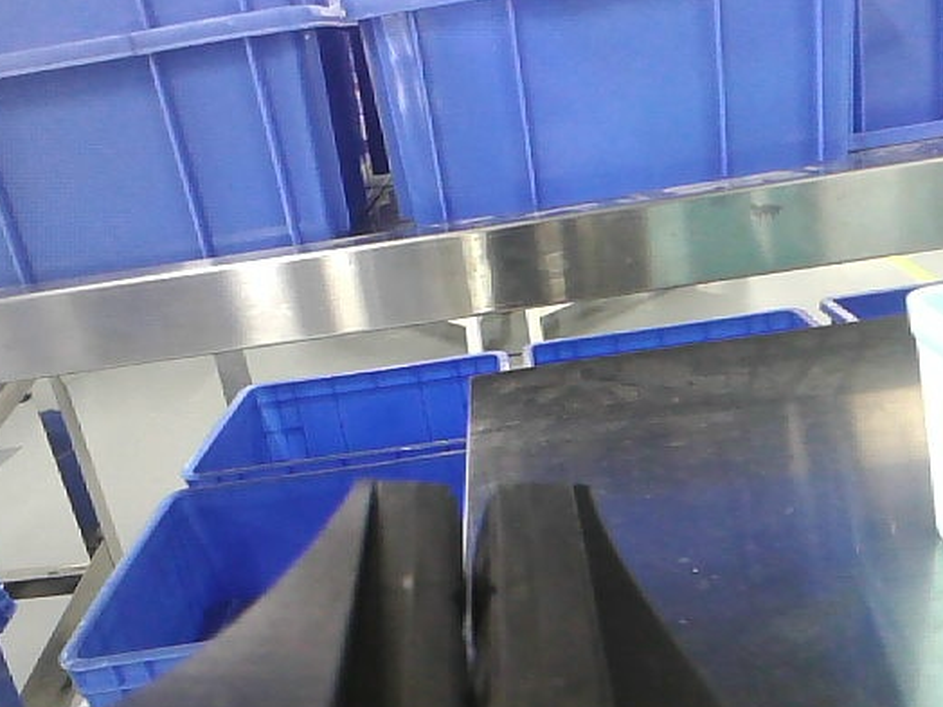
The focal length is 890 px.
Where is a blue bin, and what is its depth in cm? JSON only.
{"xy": [619, 74], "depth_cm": 61.3}
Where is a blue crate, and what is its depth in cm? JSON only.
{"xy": [216, 547], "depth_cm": 108.5}
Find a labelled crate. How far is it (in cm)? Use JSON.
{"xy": [148, 114], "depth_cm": 60.9}
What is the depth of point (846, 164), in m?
0.602
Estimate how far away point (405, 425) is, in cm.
144.0
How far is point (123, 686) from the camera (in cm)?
84.6
